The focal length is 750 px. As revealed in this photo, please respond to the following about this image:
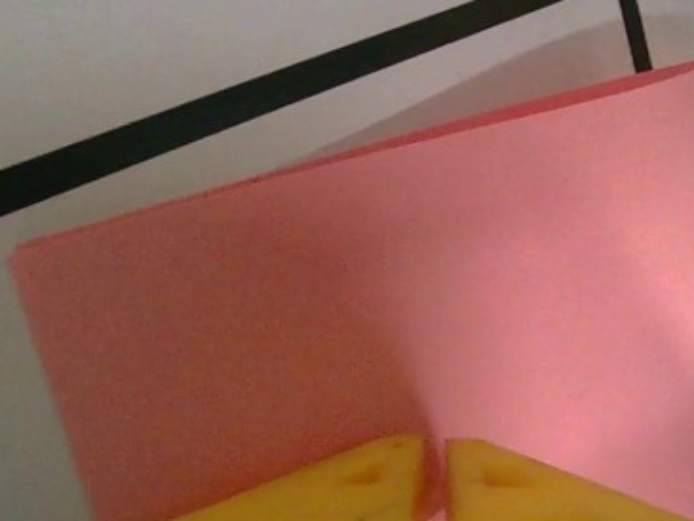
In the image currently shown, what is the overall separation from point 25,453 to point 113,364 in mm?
11

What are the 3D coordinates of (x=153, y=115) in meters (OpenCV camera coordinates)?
(-0.019, -0.015, 0.076)

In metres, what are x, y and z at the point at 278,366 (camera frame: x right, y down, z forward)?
(-0.007, 0.011, 0.083)

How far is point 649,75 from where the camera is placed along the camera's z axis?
0.104 meters

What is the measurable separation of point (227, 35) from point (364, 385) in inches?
1.62

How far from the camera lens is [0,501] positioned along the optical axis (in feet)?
0.246

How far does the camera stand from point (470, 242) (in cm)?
9.0

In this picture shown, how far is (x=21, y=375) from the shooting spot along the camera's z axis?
0.074m

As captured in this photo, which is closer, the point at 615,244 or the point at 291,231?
the point at 291,231

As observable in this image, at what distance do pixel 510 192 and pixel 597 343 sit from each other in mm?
28

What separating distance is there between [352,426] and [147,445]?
0.022m

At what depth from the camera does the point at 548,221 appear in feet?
0.311

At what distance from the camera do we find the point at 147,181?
7.7cm

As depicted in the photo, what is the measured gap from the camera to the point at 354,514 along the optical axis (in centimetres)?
7.4

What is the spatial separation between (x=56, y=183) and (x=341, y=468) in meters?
0.041

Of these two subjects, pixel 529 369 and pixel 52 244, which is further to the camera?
pixel 529 369

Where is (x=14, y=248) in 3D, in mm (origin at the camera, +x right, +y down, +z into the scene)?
(-31, -1, 72)

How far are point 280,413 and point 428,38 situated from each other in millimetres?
47

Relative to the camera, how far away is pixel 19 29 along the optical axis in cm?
7.0

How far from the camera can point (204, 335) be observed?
0.080 metres
